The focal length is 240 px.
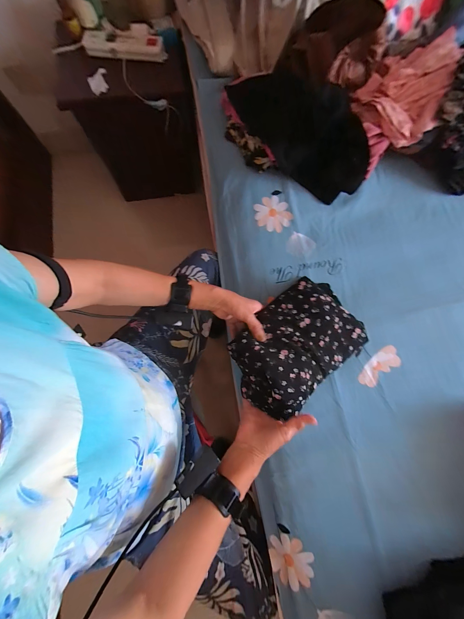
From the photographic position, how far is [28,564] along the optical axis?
161 mm

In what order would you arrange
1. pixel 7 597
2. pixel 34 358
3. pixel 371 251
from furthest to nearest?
pixel 371 251
pixel 34 358
pixel 7 597

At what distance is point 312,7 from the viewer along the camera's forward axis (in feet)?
2.06

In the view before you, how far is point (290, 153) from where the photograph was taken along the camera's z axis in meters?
0.61

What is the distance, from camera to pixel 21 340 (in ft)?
0.69

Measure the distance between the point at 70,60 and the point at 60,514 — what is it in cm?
121.0

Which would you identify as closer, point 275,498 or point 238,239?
point 275,498

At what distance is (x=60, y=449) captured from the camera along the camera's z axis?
209mm

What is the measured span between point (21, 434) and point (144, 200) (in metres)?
1.36

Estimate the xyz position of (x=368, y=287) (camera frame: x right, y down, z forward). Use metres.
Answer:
(0.330, -0.053, 0.577)

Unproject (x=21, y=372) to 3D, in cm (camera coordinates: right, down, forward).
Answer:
(-18.1, 5.4, 20.2)

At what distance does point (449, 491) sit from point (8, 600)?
68.3cm

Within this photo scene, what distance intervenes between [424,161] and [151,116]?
0.92 m

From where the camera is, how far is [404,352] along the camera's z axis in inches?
20.99

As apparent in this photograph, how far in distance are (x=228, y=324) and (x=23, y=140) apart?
1297 mm

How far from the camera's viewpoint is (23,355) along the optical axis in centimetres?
20.9

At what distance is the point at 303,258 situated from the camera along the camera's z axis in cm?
58.6

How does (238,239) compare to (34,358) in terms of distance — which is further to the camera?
(238,239)

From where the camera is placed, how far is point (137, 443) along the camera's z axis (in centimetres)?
30.6

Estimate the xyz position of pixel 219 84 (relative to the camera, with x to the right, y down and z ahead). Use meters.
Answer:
(-0.035, -0.619, 0.661)

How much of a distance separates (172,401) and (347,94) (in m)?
0.85

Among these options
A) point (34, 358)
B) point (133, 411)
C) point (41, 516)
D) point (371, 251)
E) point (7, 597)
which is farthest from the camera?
point (371, 251)

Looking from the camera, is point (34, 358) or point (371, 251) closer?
point (34, 358)
